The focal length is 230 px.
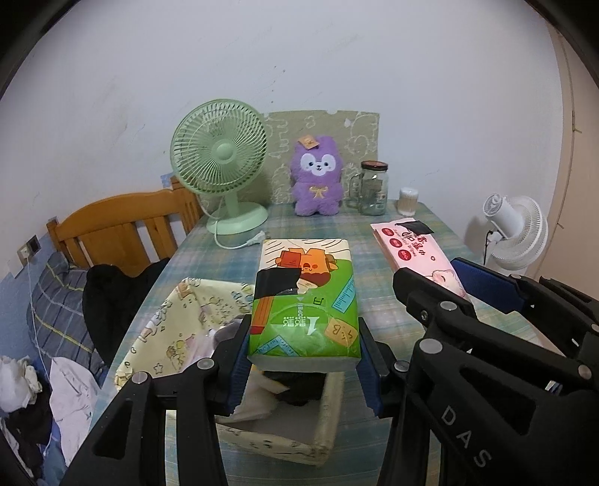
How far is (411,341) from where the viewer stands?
0.274 m

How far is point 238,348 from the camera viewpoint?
0.088 metres

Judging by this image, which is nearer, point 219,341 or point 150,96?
point 219,341

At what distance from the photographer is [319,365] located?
9.7cm

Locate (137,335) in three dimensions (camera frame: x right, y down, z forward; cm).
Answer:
(-26.8, 12.1, 29.2)

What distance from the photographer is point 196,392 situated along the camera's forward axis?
0.199 feet

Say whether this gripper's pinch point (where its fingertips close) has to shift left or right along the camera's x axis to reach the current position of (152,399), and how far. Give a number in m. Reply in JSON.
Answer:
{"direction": "left", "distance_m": 0.051}

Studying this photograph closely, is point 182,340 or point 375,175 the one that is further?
point 375,175

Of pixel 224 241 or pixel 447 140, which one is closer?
pixel 224 241

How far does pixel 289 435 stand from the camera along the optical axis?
182mm

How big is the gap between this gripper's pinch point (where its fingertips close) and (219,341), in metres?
0.116

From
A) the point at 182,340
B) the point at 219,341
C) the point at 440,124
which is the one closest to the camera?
the point at 219,341

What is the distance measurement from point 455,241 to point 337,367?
1.717 feet

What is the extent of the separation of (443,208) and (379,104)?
1.398 ft

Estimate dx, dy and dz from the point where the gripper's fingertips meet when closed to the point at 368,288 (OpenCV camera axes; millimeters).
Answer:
(111, 9, 237)

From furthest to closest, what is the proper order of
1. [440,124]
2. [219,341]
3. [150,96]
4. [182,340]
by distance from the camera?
1. [440,124]
2. [150,96]
3. [182,340]
4. [219,341]

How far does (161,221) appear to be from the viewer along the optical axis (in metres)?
0.668

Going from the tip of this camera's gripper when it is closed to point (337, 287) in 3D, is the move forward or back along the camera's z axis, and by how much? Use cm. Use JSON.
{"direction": "back", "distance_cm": 1.9}

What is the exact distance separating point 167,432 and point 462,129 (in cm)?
100.0

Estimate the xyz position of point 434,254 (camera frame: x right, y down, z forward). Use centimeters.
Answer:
(8.2, -0.5, 12.7)

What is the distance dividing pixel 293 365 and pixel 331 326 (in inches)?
1.02

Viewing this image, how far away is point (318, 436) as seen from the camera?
12.0 centimetres

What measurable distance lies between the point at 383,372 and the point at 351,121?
0.651 meters

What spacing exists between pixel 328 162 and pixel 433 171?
1.220 feet

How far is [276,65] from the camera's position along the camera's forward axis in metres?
0.447

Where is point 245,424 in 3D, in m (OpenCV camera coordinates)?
(-0.058, 0.166, 0.187)

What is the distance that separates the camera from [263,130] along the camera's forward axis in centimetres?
43.0
